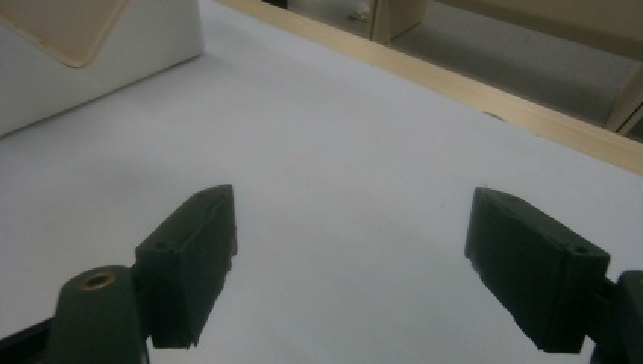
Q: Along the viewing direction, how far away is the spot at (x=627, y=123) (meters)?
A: 1.306 m.
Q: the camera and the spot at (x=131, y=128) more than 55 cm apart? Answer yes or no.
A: no
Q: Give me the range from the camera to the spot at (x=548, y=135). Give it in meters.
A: Roughly 0.364 m from the viewpoint.
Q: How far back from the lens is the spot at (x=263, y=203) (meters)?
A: 0.262 m or so.
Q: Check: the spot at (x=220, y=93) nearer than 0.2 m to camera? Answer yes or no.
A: no
